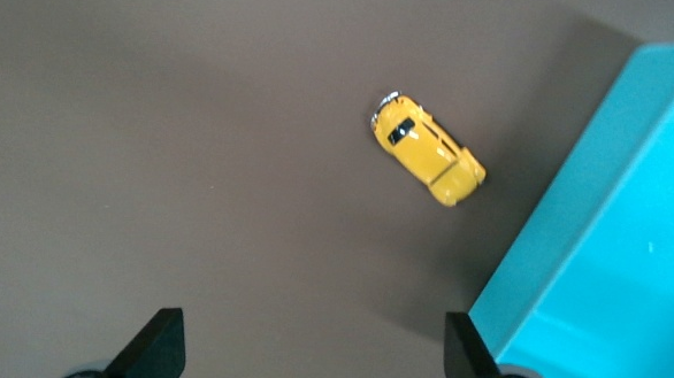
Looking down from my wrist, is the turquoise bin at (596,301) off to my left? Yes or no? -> No
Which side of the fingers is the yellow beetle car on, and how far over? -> Right by 0.060 m
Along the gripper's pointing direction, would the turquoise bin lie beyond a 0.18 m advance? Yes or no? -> Yes
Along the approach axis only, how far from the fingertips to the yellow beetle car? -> ~0.208 m
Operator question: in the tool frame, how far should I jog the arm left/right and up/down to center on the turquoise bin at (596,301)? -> Right by 0.252 m, then down by 0.107 m
